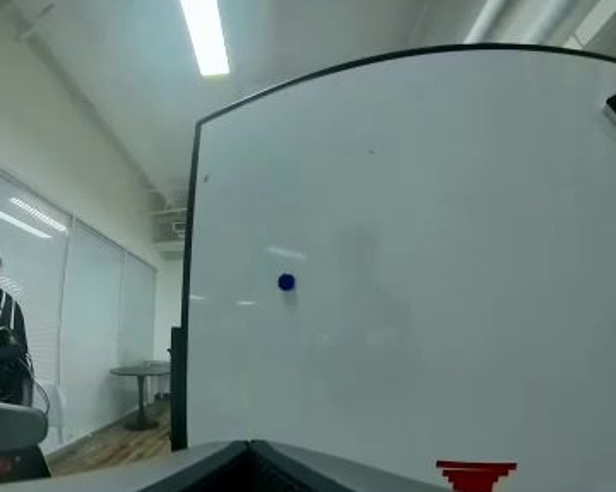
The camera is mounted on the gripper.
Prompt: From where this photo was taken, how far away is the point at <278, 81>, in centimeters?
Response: 225.2 cm

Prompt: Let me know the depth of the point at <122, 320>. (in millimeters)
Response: 2747 mm

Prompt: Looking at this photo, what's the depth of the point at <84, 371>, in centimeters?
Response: 193.2 cm

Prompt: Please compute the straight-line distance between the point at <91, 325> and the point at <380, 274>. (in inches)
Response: 126.8 in

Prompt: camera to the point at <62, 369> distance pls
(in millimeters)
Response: 1648 mm

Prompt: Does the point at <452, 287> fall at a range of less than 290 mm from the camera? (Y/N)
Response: N

